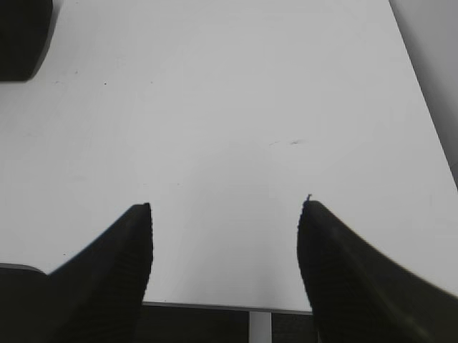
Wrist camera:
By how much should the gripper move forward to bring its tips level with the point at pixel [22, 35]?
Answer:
319mm
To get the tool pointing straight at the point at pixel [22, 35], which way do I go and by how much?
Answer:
220mm left / 36mm up
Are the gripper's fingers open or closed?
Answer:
The fingers are open, with a wide gap between them.
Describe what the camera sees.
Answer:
A plain, pale surface fills most of the view, with a small faint mark on it. Two dark gripper fingers reach in from the bottom, and part of a black object shows in the top left corner. Darker areas lie beyond the edges of the surface.
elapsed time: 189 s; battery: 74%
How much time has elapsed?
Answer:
189 s
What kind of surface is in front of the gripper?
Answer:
It is a flat, plain, white or light grey surface, like a tabletop.
